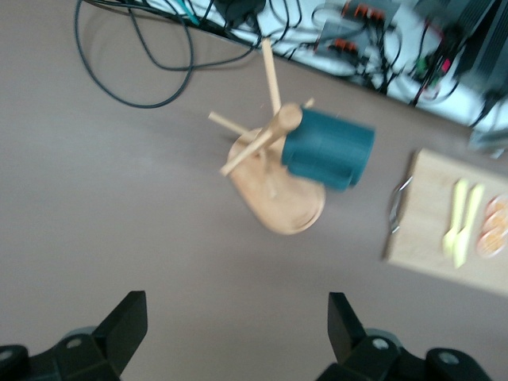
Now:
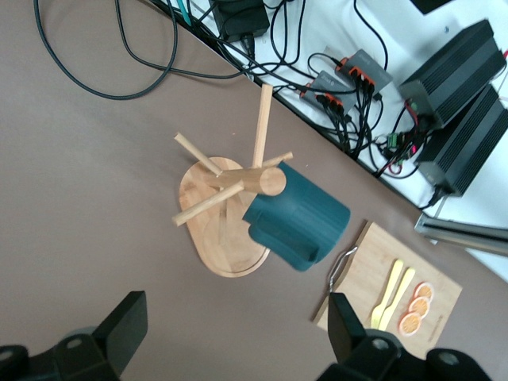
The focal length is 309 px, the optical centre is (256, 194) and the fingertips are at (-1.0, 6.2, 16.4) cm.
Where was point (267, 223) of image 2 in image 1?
[300, 160]
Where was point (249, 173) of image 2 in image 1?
[273, 120]
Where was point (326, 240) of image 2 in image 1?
[356, 161]
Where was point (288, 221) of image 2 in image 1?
[318, 154]
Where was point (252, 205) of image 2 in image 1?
[284, 148]
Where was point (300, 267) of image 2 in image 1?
[339, 188]
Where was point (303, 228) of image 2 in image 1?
[333, 156]
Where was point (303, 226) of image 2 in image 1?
[333, 154]
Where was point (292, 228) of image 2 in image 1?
[324, 158]
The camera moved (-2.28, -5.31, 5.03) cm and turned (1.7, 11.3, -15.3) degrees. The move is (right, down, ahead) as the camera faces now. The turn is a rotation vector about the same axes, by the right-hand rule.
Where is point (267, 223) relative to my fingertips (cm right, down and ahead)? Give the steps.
In image 1: (300, 160)
Lens distortion: small
Without the rotation = (300, 160) rotated by (-1.7, -11.3, 15.3) degrees = (246, 174)
Disparity in y = 174 - 223 = -49 px
Pixels from centre = 174 - 194 = -20 px
Depth = (focal length · move down - pixels from centre · move ahead) / disparity = (309 · (-5.31) - (-20) · 5.03) / (-49) = (-1640.79 - (-100.6)) / (-49) = -1540.19 / (-49) = 31.4 cm
Right of the camera = (x - centre x) · depth / focal length = (267 - 256) · 31.4 / 309 = 1.1 cm
Down from the camera = (y - centre y) · depth / focal length = (223 - 194) · 31.4 / 309 = 2.9 cm
Offset = (right, down, depth) - fingertips = (1.1, 2.9, 31.4) - (-1.0, 6.2, 16.4) = (2.1, -3.3, 15.0) cm
If I closed now, would that point be between the fingertips? no
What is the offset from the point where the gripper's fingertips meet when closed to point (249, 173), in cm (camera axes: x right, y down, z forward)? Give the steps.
In image 1: (273, 120)
Lens distortion: small
Without the rotation = (273, 120) rotated by (-1.7, -11.3, 15.3) degrees = (230, 128)
Disparity in y = 128 - 173 = -45 px
Pixels from centre = 128 - 194 = -66 px
Depth = (focal length · move down - pixels from centre · move ahead) / disparity = (309 · (-5.31) - (-66) · 5.03) / (-45) = (-1640.79 - (-331.98)) / (-45) = -1308.81 / (-45) = 29.1 cm
Right of the camera = (x - centre x) · depth / focal length = (249 - 256) · 29.1 / 309 = -0.7 cm
Down from the camera = (y - centre y) · depth / focal length = (173 - 194) · 29.1 / 309 = -2.0 cm
Offset = (right, down, depth) - fingertips = (-0.7, -2.0, 29.1) - (-1.0, 6.2, 16.4) = (0.3, -8.2, 12.7) cm
If I closed now, would that point be between the fingertips? no
